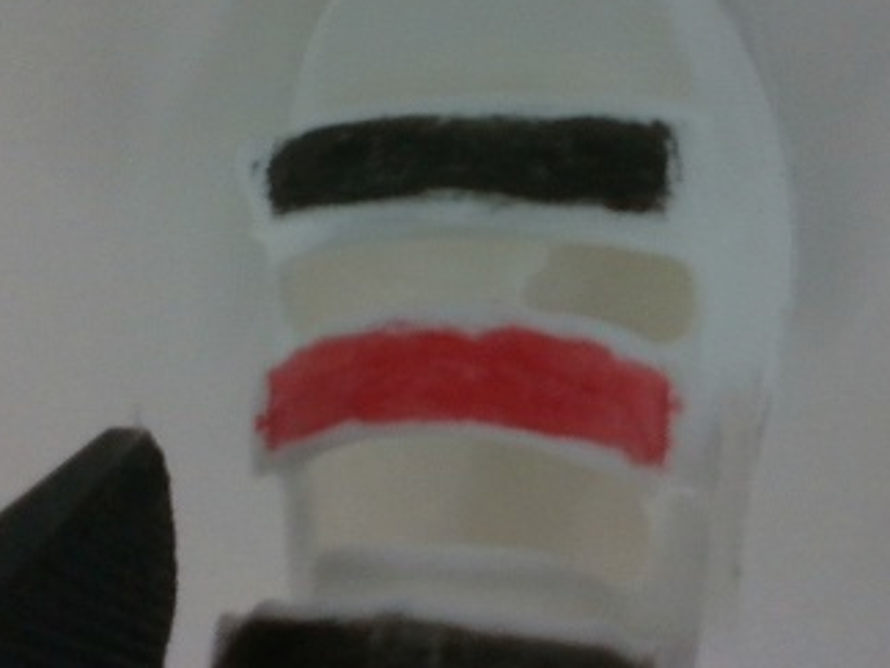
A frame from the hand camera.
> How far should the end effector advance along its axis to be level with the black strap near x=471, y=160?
about 26 millimeters
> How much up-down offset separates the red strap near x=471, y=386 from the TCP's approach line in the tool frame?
10 millimeters up
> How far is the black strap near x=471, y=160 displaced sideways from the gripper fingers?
7 millimeters left
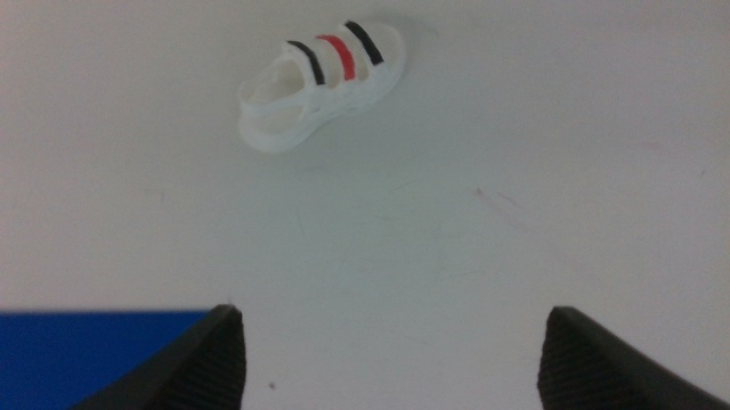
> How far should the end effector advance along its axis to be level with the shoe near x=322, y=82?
about 239 millimeters
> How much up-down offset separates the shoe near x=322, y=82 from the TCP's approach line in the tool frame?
29 millimeters up
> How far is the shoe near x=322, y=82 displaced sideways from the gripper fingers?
35 millimeters left
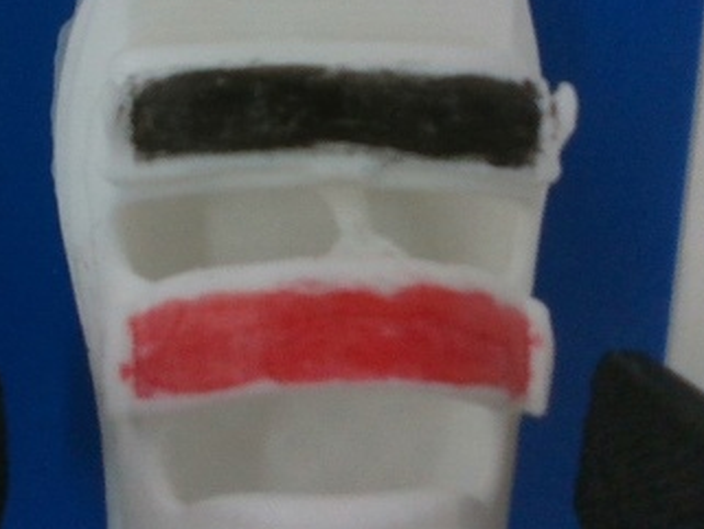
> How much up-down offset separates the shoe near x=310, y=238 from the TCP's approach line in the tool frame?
26 millimeters up
